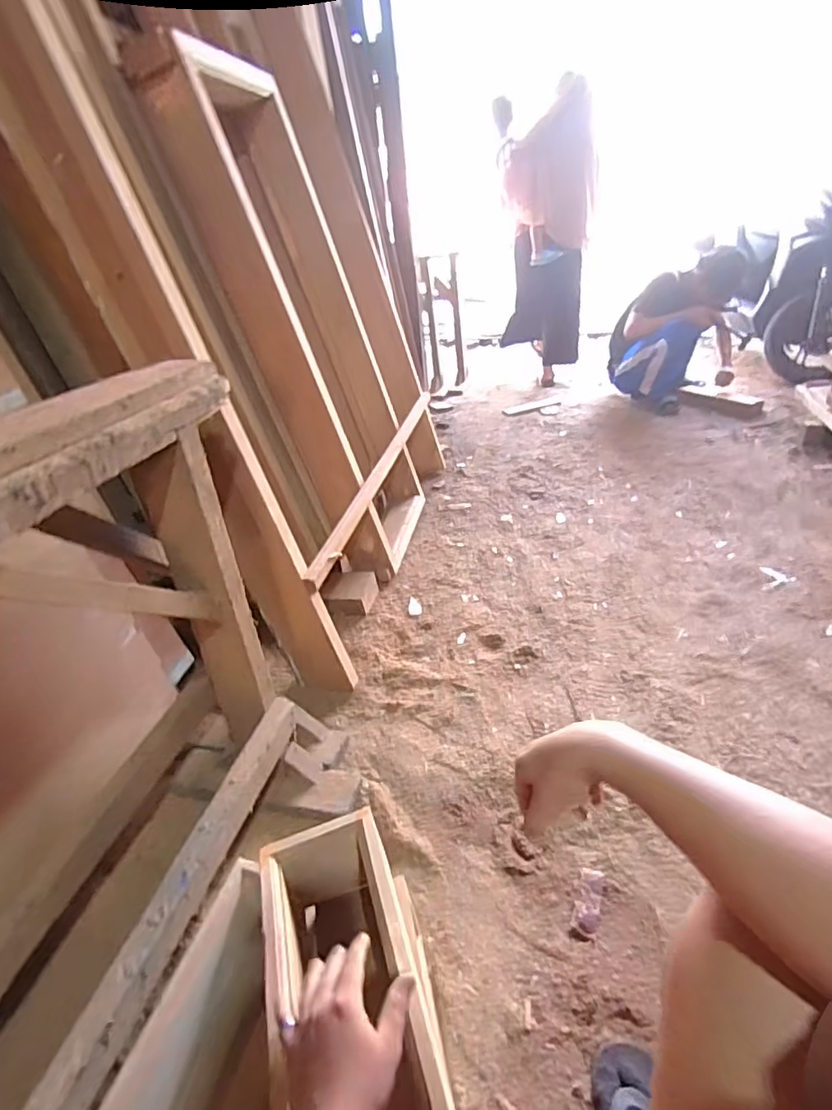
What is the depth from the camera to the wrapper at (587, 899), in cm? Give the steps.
Opposite edges: (593, 869), (582, 940)
True span across the view ≈ 11.3 cm
Apparent span = √((593 − 582)² + (940 − 869)²) = 72 px
Focal length ≈ 550 px
Depth = focal length × true span / apparent span = 550 × 11.3 / 72 = 86.3 cm
